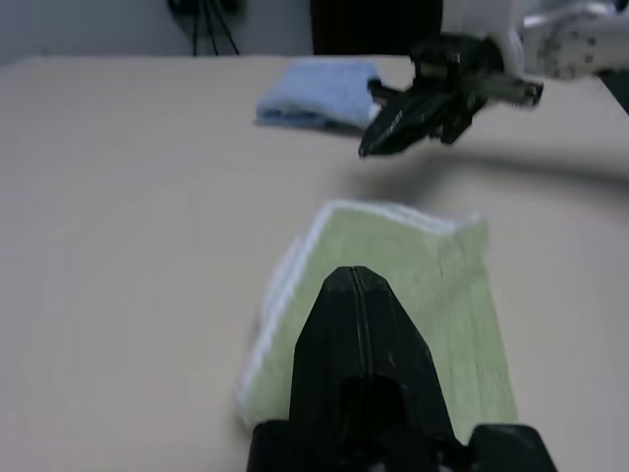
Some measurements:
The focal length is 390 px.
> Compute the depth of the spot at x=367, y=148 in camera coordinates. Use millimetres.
It's 288 millimetres away.
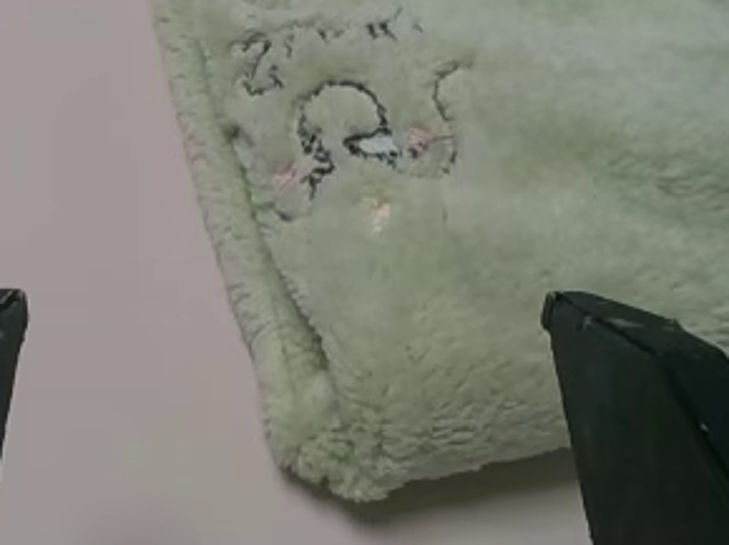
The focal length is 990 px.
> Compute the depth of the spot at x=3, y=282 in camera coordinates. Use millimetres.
It's 204 millimetres away.
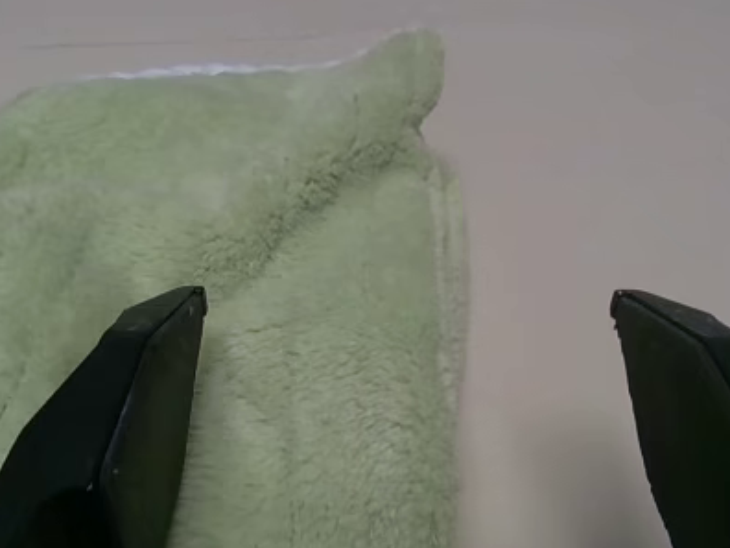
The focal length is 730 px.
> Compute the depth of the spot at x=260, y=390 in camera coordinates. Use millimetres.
It's 142 millimetres away.
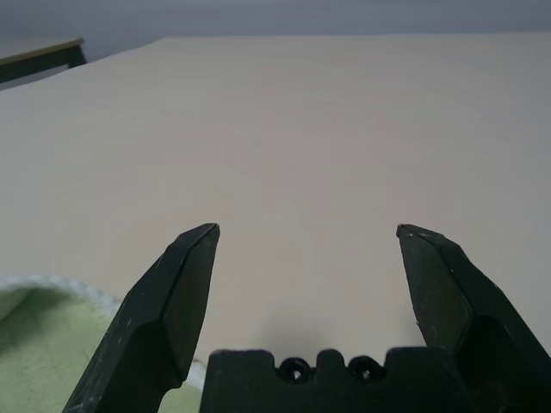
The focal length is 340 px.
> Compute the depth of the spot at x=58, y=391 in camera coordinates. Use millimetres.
It's 160 millimetres away.
